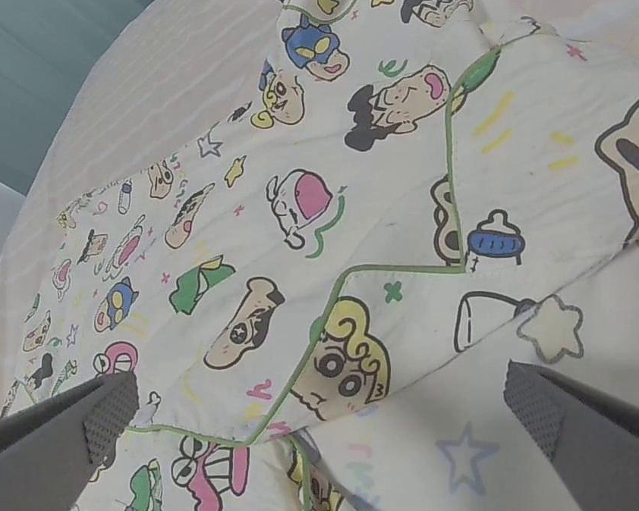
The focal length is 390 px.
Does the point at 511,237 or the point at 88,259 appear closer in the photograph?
the point at 511,237

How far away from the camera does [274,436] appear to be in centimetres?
15.3

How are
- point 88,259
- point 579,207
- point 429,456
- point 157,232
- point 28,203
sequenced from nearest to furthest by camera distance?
point 579,207, point 429,456, point 157,232, point 88,259, point 28,203

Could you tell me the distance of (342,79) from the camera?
20.9 centimetres

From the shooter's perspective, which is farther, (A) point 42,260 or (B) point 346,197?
(A) point 42,260

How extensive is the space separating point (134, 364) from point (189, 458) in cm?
9.5

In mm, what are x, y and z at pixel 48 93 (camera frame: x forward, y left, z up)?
(1508, 1284, 714)

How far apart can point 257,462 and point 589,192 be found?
15.4cm

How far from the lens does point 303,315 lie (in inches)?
6.58

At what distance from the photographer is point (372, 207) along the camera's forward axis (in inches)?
6.72

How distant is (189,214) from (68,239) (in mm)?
265

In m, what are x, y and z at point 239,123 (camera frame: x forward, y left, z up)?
(0.266, 0.057, 0.093)

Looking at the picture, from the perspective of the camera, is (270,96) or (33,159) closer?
(270,96)

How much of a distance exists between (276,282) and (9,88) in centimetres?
206.2

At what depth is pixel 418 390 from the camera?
0.139m

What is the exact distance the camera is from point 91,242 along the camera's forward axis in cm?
39.4

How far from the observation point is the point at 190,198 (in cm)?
28.9

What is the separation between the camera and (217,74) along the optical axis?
37.5 centimetres

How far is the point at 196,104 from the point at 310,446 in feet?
1.105

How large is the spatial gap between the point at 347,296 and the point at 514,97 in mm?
87

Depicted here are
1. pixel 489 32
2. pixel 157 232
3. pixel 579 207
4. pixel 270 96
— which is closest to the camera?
pixel 579 207

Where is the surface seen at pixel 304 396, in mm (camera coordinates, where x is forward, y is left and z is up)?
(144, 5, -52)

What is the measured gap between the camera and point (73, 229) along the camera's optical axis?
1.410 feet
